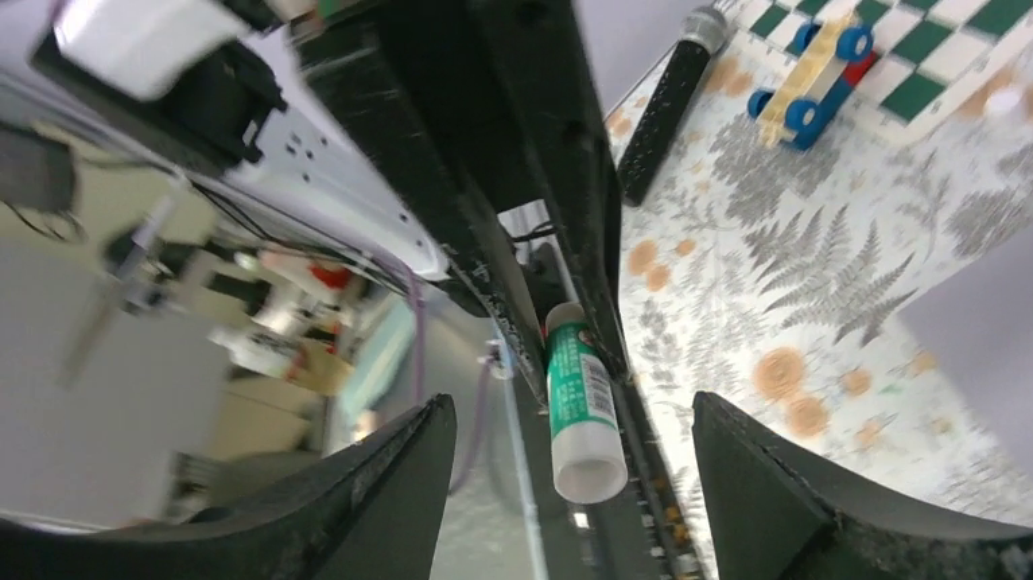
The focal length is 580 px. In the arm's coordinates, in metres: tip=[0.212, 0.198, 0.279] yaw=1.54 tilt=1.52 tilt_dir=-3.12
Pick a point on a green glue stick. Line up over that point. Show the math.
Green glue stick: pixel (589, 463)
Going straight down, the gripper lands at: (610, 419)
Gap right in the picture ≈ -0.005 m
Gap up in the picture ≈ -0.012 m
Picture right, in the arm's axes = (cos(yaw), sin(yaw)) = (cos(1.54), sin(1.54)) = (0.031, 1.000)
Picture up, in the arm's axes = (-sin(yaw), cos(yaw)) = (-1.000, 0.031)
Move = gap right × picture right + gap up × picture up = -0.005 × (0.031, 1.000) + (-0.012) × (-1.000, 0.031) = (0.012, -0.005) m
New position = tip + move = (0.212, 0.198) + (0.012, -0.005) = (0.224, 0.193) m
Distance to move = √(0.012² + (-0.005)²) = 0.013 m
Lined up already (within 0.02 m)? 0.013 < 0.02, so yes
